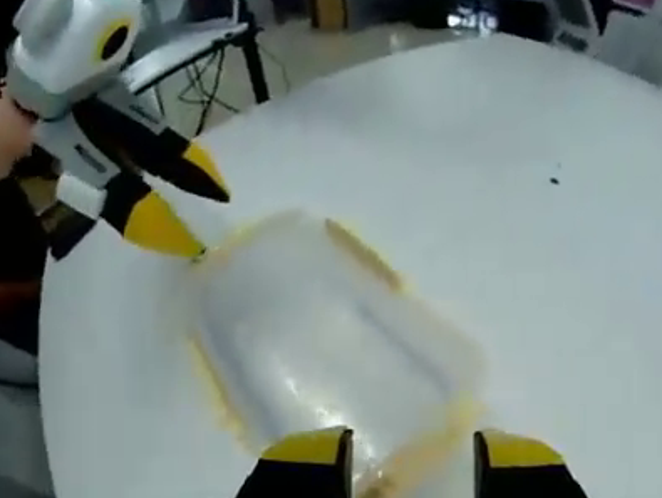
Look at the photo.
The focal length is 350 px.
The real-world distance between the container located at column 327, row 346 and the spot at column 574, row 334 is approximately 17.4 cm.
The distance of the spot at column 451, row 242 from the spot at column 517, row 161 is about 15.2 cm.
The container located at column 327, row 346 sits 24.2 cm from the camera.
From the look of it, the spot at column 540, row 198 is 29.7 cm from the camera.
In the real scene, the spot at column 540, row 198 and the spot at column 404, row 163 are separated by 15.0 cm, point to point.
Between the spot at column 647, row 349 and the spot at column 342, row 460, the distance is 23.4 cm.
Comparing how far the spot at column 574, row 334 and the spot at column 517, row 161 are from the camera, the farther is the spot at column 517, row 161.
The spot at column 647, row 349 lies at roughly 17.0 cm from the camera.
